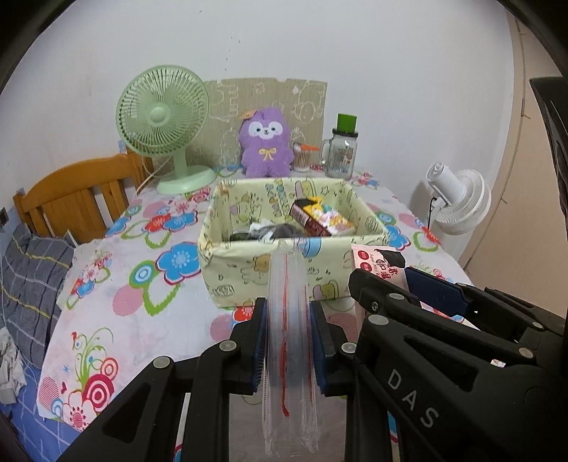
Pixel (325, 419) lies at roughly 15.5 cm from the camera.
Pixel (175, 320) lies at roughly 23.1 cm from the camera.
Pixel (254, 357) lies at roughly 7.0 cm from the camera.
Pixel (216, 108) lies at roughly 52.5 cm from the camera.
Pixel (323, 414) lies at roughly 15.9 cm from the camera.
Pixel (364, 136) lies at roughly 63.8 cm from the camera.
